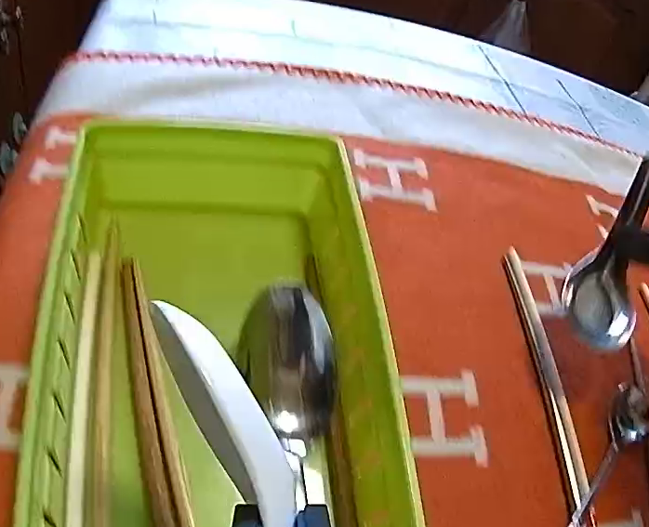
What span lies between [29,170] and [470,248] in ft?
0.776

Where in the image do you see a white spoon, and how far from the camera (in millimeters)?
[221, 391], 119 millimeters

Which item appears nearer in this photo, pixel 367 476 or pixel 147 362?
pixel 367 476

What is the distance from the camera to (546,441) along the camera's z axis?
0.782 feet

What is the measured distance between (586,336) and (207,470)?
0.644ft

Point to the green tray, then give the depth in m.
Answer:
(370, 270), 0.213 m

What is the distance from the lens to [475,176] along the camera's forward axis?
356 millimetres

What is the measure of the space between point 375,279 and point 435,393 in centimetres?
6.5

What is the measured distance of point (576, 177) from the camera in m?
0.395

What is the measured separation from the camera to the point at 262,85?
36.4cm

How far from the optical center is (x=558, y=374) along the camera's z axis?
0.873ft

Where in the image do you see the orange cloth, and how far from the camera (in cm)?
(458, 270), 29.4 cm

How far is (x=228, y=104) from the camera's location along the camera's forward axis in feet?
1.114

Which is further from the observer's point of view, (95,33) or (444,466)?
(95,33)

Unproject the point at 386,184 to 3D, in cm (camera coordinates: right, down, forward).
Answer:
(3.5, -4.6, 32.4)

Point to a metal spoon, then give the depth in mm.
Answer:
(291,354), 201 mm

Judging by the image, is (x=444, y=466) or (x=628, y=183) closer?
(x=444, y=466)

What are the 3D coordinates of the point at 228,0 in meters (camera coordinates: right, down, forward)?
(-0.077, -0.235, 0.461)

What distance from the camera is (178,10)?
16.89 inches

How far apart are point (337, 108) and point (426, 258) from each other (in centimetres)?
13.0

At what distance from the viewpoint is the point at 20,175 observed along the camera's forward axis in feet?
0.869
